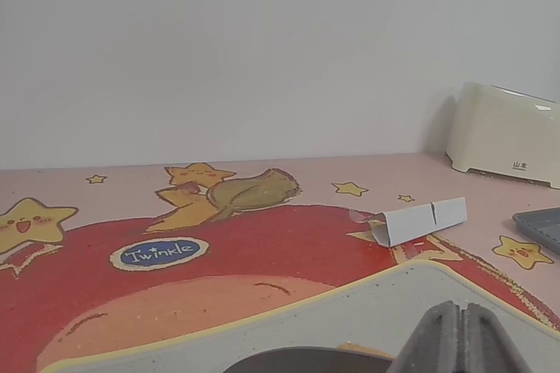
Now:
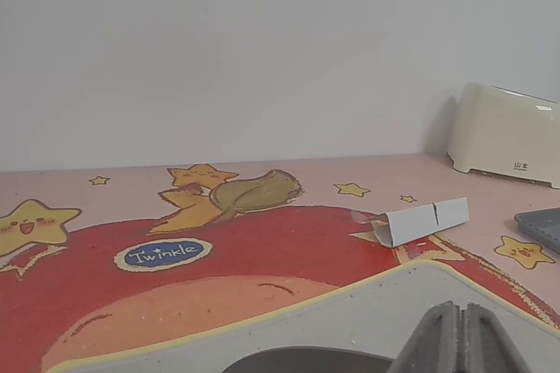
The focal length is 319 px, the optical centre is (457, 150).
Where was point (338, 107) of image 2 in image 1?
[353, 3]
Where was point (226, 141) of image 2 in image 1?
[229, 26]
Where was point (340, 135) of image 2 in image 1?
[354, 33]
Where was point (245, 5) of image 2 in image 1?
out of view
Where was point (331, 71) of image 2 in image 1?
out of view
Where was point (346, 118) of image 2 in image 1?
[361, 16]
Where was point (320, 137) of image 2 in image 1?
[332, 32]
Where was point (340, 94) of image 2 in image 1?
out of view
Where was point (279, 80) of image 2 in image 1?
out of view
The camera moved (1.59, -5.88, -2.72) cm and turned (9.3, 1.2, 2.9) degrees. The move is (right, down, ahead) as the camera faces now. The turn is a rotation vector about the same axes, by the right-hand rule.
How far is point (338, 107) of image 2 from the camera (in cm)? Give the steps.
Match in image 1: (353, 3)
Lens distortion: too large to triangulate
Estimated depth ≈ 42.6 cm
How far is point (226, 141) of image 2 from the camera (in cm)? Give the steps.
Match in image 1: (229, 26)
Lens distortion: too large to triangulate
Estimated depth ≈ 30.5 cm
